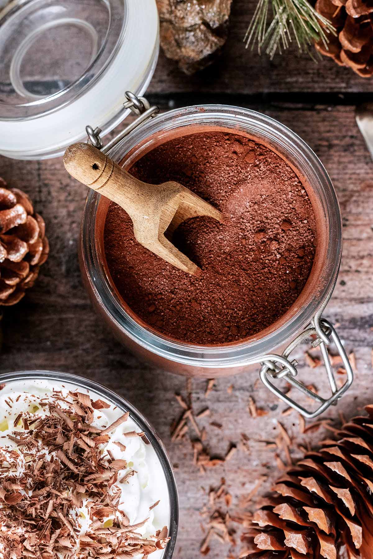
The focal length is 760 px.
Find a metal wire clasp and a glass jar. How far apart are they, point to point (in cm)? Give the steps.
Metal wire clasp: at (292, 371), depth ~ 30.2 cm
Glass jar: at (281, 329), depth ~ 31.0 cm
Gap in the image plane ~ 1.7 cm
Depth gap = 31.0 - 30.2 = 0.8 cm
Total distance = sqrt(gap in the image plane**2 + depth gap**2) = sqrt(1.7**2 + 0.8**2) = 1.9 cm
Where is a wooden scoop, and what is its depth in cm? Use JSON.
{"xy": [141, 201], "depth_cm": 30.1}
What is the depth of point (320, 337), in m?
0.305
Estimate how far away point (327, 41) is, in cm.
34.6
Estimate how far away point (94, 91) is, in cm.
33.2
